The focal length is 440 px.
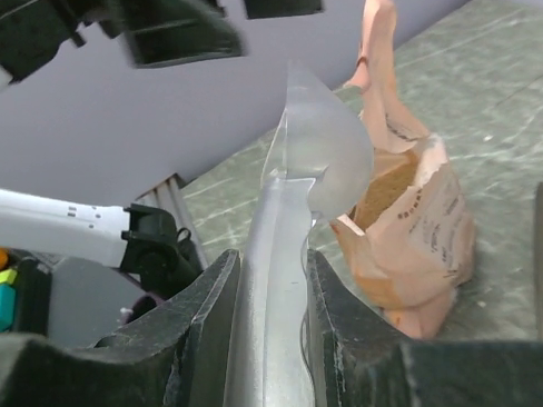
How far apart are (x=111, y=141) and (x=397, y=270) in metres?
0.606

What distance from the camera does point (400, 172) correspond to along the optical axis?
0.364 m

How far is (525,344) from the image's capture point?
1.29 inches

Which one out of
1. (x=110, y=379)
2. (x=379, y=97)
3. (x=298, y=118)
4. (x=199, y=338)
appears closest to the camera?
(x=110, y=379)

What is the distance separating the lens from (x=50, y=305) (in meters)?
0.766

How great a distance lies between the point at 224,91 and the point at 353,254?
51.1 cm

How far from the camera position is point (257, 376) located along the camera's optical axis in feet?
0.366

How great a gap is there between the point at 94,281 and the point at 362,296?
1.565ft

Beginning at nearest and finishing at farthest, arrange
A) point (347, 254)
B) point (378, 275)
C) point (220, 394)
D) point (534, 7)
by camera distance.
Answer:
point (220, 394), point (378, 275), point (347, 254), point (534, 7)

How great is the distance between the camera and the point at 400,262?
1.197 ft

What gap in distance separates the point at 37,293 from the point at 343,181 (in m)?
0.734

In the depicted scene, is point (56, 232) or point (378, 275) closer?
point (378, 275)

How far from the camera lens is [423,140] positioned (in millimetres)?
363

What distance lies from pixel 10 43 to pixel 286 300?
1.162 feet

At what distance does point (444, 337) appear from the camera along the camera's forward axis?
0.446 m

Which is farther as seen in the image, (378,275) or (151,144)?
(151,144)

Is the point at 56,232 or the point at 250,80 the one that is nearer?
the point at 56,232

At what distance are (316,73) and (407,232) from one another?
0.580 metres

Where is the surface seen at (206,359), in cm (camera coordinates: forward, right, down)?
(8.7, -1.3, 3.1)

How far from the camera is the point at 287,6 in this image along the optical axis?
0.340m

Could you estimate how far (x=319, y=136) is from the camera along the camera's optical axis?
0.587 feet

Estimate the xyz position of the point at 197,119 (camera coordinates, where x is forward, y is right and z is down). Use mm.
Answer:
(831, -139, -158)

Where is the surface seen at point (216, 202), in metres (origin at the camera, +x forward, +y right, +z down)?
(0.770, -0.095, -0.001)
